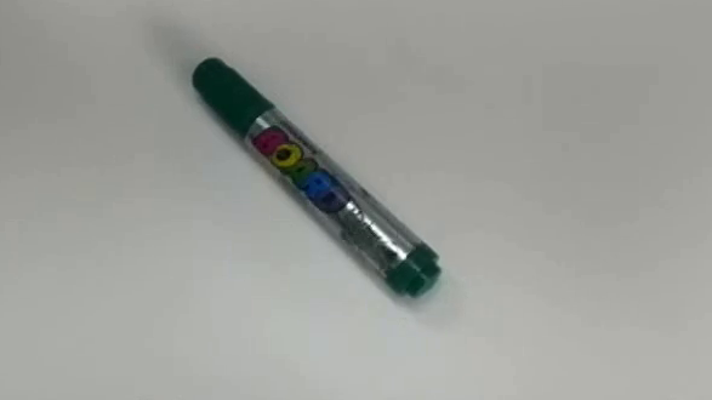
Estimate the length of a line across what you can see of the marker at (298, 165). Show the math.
Real size ≈ 12.5 cm
Edge pixels: (194, 71), (431, 287)
Size in the image = sqrt((431 - 194)^2 + (287 - 71)^2) = 321 px
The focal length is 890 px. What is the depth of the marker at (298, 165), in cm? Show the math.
Depth = focal length * real size / size in the image = 890 * 12.5 / 321 = 34.7 cm
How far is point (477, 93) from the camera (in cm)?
32.6
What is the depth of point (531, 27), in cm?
32.3
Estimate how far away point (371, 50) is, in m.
0.34
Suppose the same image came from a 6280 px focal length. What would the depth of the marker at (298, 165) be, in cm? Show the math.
Depth = focal length * real size / size in the image = 6280 * 12.5 / 321 = 244.5 cm
